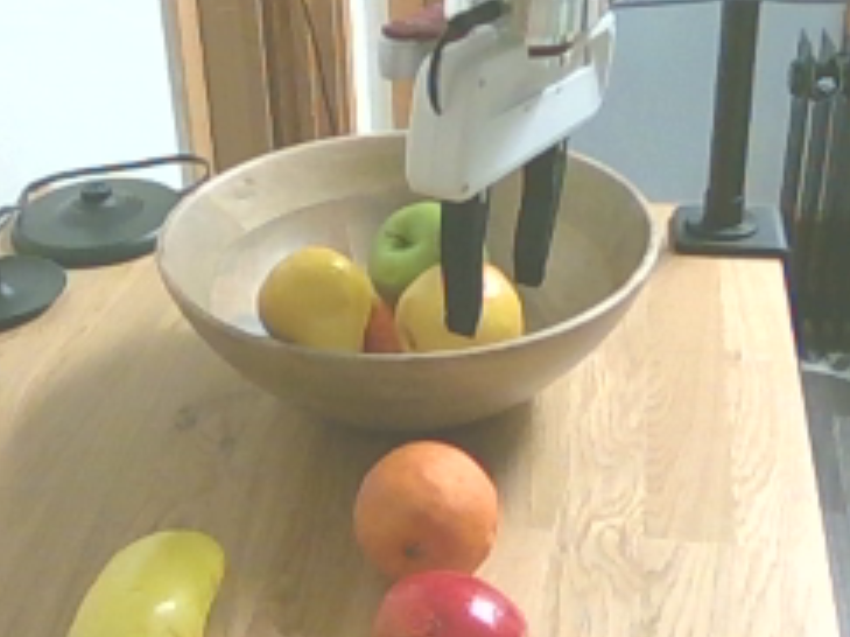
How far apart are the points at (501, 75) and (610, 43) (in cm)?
14.3
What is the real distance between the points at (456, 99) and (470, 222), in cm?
8.7
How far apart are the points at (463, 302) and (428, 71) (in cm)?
15.6
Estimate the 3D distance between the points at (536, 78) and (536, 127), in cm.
2.8
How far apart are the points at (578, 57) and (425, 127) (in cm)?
15.4
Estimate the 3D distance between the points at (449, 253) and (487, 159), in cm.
7.1
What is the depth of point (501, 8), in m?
0.73
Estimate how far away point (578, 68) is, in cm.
82.0
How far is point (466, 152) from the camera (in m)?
0.72
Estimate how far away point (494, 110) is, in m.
0.74
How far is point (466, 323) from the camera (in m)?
0.81
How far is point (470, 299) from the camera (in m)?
0.80
